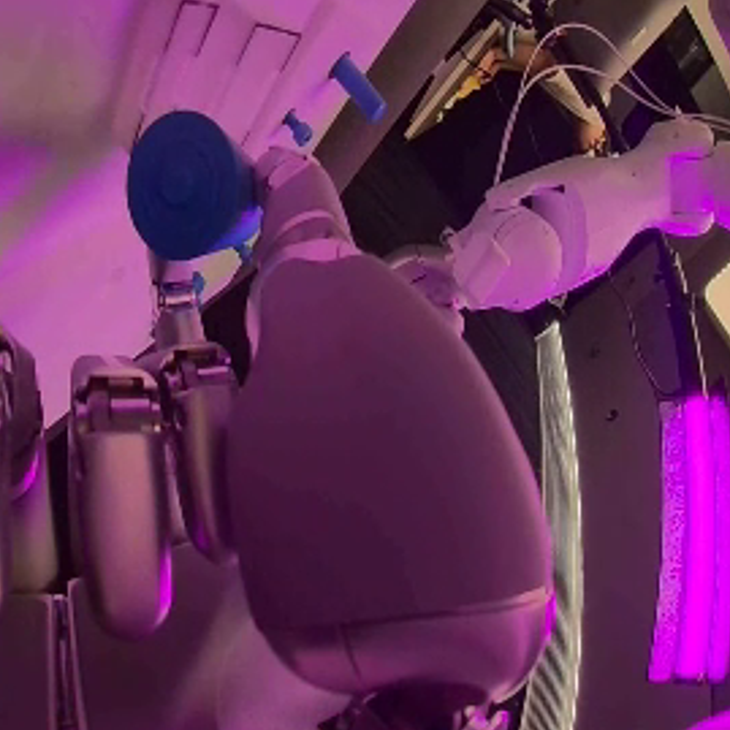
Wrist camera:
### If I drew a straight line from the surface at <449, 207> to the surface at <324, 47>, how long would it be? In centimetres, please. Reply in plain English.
Going straight from the surface at <449, 207> to the surface at <324, 47> covers 234.7 centimetres.

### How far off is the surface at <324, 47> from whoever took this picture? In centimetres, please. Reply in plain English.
Measured from the camera, the surface at <324, 47> is 20.2 centimetres away.

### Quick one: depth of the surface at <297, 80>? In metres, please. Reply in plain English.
Relative to the camera, the surface at <297, 80> sits at a depth of 0.207 metres.

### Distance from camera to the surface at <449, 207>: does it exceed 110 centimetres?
yes

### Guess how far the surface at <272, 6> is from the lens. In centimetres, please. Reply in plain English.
The surface at <272, 6> appears at a camera distance of 13.2 centimetres.

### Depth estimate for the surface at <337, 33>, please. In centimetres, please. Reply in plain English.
The surface at <337, 33> has a depth from the camera of 20.4 centimetres.

